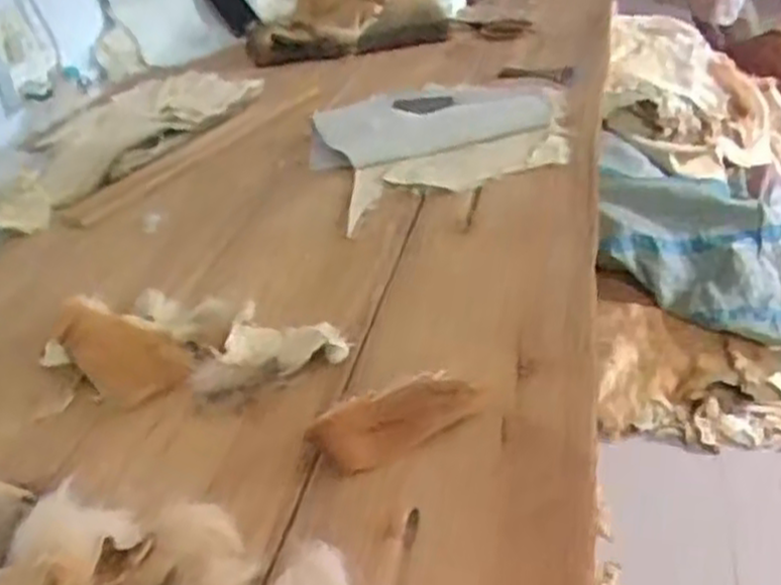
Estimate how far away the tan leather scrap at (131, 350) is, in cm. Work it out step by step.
Endpoints: (56, 322), (184, 383)
Real span ≈ 13.3 cm
Span in pixels = √((184 - 56)² + (383 - 322)²) = 142 px
Focal length ≈ 790 px
Depth = focal length · real span / span in pixels = 790 · 13.3 / 142 = 74.0 cm
